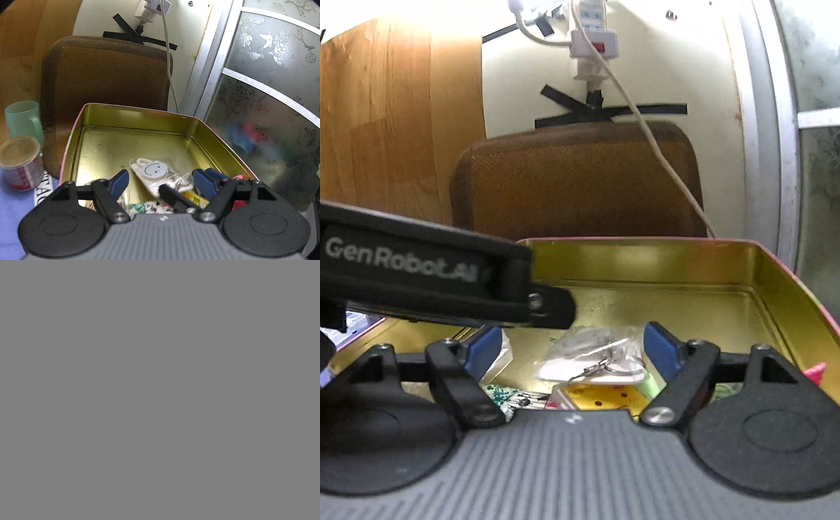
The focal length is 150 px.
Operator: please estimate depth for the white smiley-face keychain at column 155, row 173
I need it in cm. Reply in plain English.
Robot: Depth: 22.4cm.
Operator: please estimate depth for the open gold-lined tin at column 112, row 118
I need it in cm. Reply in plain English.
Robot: Depth: 33.9cm.
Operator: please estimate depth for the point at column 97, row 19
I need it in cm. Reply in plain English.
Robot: Depth: 23.9cm.
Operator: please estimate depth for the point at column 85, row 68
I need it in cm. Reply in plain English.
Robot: Depth: 27.1cm.
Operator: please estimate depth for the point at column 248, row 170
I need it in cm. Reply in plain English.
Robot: Depth: 25.2cm.
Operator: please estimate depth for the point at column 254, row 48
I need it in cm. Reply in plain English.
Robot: Depth: 35.4cm.
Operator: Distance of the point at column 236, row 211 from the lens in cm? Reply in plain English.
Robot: Around 5.9cm.
